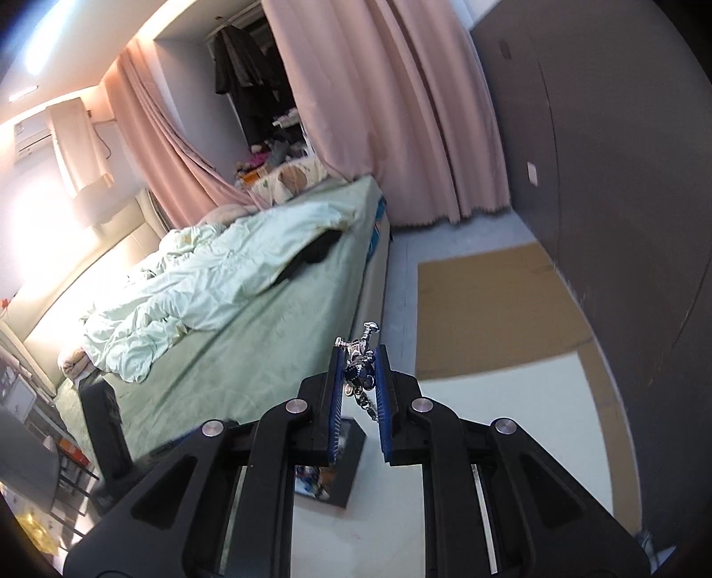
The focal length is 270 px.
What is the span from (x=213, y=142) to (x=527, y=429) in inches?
102.54

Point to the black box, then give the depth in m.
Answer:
(352, 463), 0.295 m

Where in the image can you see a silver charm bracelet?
[358, 358]

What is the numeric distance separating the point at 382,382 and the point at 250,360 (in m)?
0.552

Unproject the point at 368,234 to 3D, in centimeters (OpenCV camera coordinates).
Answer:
(4.8, -21.1, 111.8)

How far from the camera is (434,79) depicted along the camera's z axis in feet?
3.636

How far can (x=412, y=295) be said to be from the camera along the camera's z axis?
4.198ft

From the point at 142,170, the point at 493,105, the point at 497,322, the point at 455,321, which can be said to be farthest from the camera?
the point at 142,170

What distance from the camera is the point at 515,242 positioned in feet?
4.243

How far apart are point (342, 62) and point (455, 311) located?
142.7 centimetres

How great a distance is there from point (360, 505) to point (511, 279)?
113.7cm

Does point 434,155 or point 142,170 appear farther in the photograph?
point 142,170

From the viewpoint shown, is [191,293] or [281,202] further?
[281,202]

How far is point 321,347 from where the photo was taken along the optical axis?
566mm

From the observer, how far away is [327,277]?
764 millimetres

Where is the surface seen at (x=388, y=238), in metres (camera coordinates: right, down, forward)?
(0.182, -0.274, 1.553)

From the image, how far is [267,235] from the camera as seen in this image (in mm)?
1107

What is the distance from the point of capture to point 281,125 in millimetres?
1590

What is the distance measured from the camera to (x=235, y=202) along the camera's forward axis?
5.998 ft
